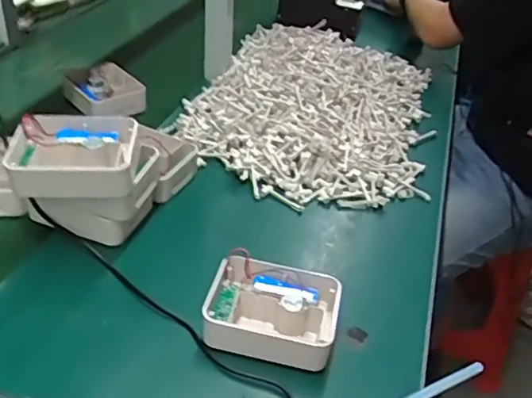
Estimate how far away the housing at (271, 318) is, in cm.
58.1
